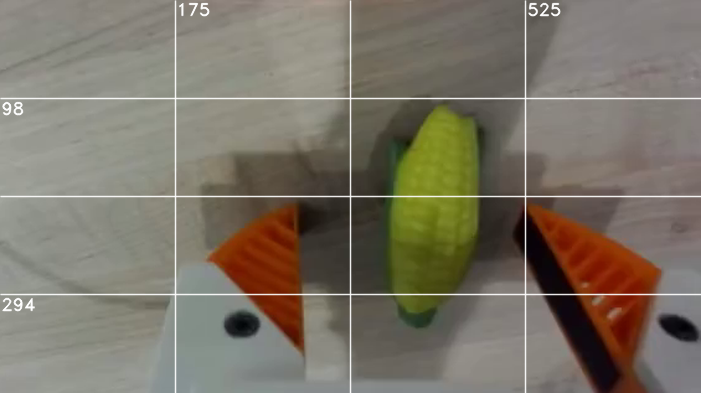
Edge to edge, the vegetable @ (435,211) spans 3 centimeters.
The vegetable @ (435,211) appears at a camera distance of 17 centimeters.
